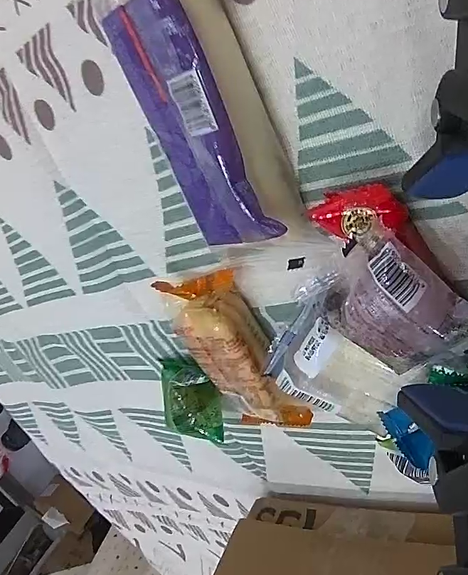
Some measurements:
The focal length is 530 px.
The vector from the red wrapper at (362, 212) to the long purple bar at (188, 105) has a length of 7.0 cm.
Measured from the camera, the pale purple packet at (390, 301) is 17.0 cm away.
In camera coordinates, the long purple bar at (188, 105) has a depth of 17.4 cm.
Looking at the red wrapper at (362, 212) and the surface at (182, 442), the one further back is the surface at (182, 442).
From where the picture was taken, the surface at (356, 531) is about 29.8 cm away.
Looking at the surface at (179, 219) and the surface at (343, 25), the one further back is the surface at (179, 219).
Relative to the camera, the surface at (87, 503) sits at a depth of 195.3 cm.
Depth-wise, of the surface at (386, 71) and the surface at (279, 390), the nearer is the surface at (386, 71).
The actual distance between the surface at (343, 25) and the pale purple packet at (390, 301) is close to 9.2 cm.
